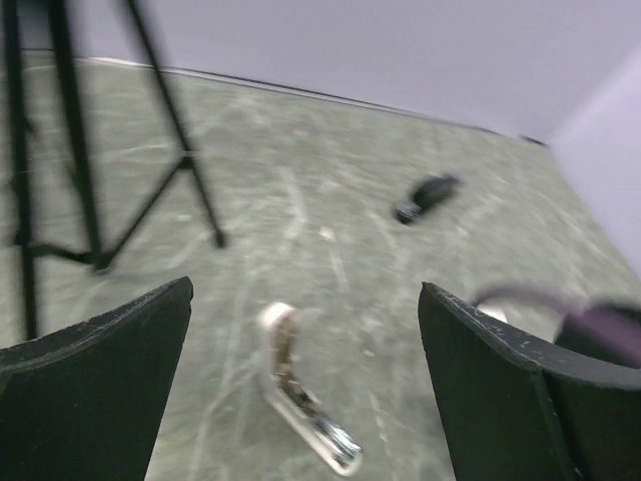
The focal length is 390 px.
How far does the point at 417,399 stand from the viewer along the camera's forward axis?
0.414 m

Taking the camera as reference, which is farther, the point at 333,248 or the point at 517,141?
the point at 517,141

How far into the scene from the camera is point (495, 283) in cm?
56.6

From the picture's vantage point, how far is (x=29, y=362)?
0.239ft

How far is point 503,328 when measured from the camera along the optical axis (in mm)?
98

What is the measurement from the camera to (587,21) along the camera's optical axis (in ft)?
2.249

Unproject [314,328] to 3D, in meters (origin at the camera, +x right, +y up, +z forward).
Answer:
(-0.005, -0.092, 0.424)

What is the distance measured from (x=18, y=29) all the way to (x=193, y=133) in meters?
0.376

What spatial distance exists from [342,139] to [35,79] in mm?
430

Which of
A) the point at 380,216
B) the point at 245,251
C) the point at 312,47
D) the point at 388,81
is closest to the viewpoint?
the point at 245,251

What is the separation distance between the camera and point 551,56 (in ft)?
2.405

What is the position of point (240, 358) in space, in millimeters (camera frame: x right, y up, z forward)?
(-76, -111, 378)

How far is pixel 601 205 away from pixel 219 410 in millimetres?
847

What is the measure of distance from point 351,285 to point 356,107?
385mm

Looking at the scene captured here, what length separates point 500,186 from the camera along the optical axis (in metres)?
0.726

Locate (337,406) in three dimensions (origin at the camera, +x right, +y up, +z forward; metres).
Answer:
(0.017, -0.160, 0.382)

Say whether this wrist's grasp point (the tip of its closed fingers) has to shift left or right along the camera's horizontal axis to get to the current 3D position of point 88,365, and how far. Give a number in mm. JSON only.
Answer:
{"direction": "left", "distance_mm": 44}

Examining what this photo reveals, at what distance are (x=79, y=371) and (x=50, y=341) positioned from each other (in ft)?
0.043

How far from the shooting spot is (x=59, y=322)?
34.3cm

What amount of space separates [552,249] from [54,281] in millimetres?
713

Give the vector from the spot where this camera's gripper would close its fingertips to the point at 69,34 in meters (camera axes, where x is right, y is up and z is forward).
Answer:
(-0.123, 0.125, 0.051)

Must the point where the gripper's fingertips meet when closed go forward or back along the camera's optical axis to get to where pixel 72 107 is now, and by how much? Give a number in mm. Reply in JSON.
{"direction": "forward", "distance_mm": 80}

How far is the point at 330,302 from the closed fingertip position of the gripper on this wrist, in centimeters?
30.6

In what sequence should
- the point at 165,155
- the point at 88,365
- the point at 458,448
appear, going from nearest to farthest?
the point at 88,365, the point at 458,448, the point at 165,155

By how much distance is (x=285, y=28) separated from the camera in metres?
0.616

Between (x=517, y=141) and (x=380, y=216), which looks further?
(x=517, y=141)
